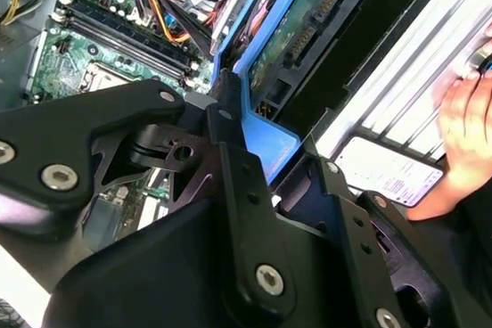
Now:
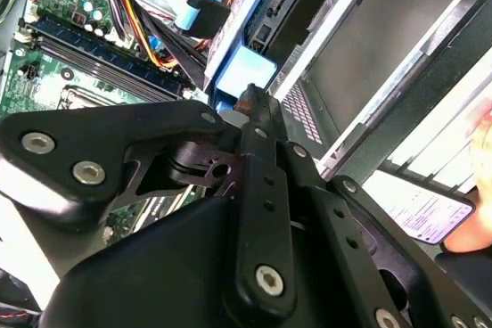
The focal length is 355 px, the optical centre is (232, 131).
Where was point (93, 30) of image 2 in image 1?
[116, 11]
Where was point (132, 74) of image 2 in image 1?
[149, 48]
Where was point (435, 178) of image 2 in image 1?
[410, 146]
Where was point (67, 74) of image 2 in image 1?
[92, 50]
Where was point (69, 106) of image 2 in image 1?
[93, 78]
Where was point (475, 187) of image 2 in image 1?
[445, 154]
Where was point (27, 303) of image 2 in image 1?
hidden
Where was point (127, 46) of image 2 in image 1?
[145, 24]
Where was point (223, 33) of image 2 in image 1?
[225, 7]
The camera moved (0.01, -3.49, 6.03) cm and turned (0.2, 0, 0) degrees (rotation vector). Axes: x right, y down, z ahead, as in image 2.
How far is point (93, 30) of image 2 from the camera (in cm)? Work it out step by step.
Match in image 1: (116, 11)
Lens distortion: small
Corrected for the turn = (116, 11) rotated by (-0.2, 0, 0) degrees = (116, 12)
Disparity in x = 116 - 93 = 23 px
Pixels from centre = 116 - 232 = -116 px
Depth = (focal length · move right - pixels from centre · move ahead) / disparity = (355 · 0.01 - (-116) · 6.03) / 23 = (3.55 - (-699.48)) / 23 = 703.03 / 23 = 30.6 cm
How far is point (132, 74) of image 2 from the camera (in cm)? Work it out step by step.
Match in image 1: (149, 48)
Lens distortion: small
Corrected for the turn = (149, 48) rotated by (-0.2, 0, 0) degrees = (149, 49)
Disparity in y = 49 - 74 = -25 px
Pixels from centre = 49 - 131 = -82 px
Depth = (focal length · move down - pixels from centre · move ahead) / disparity = (355 · (-3.49) - (-82) · 6.03) / (-25) = (-1238.95 - (-494.46)) / (-25) = -744.49 / (-25) = 29.8 cm
